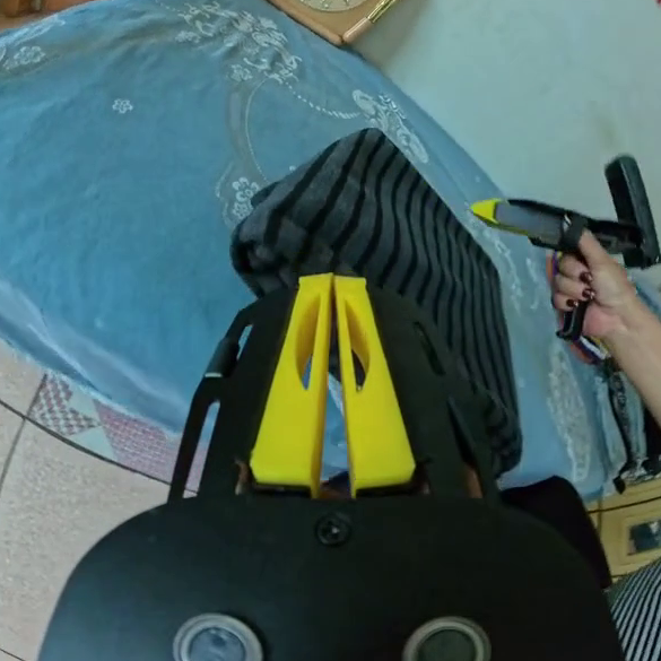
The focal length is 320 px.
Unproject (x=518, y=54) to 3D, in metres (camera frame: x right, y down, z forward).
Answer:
(0.691, -0.978, 0.739)

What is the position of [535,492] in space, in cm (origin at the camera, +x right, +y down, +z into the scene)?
(50.6, 42.3, 65.0)

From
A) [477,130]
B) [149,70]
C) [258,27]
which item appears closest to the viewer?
[149,70]

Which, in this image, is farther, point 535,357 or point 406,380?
point 535,357

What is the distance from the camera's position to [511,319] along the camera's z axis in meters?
0.79

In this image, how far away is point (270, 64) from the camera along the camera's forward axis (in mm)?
517

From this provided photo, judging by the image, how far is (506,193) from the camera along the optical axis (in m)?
1.25

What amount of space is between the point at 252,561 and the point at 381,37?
1341mm

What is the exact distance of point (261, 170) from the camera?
0.39 m

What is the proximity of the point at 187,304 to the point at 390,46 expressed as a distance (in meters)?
1.20

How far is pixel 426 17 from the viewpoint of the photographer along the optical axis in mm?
719

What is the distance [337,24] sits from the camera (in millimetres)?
718

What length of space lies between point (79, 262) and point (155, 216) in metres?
0.09

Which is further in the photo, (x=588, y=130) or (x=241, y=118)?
(x=588, y=130)

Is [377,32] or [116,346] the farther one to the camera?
[377,32]

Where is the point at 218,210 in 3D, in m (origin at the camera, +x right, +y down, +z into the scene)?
(-0.127, -0.132, 0.326)

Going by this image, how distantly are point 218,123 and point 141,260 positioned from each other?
256 millimetres

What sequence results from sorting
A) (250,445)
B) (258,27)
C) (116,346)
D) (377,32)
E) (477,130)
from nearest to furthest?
(250,445) < (116,346) < (258,27) < (377,32) < (477,130)

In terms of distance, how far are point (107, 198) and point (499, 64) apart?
131.3 centimetres

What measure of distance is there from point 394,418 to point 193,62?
613 mm

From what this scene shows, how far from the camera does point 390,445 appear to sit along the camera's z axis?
0.07 meters

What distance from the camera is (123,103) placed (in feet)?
0.93

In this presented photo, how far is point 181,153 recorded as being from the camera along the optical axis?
0.32 meters
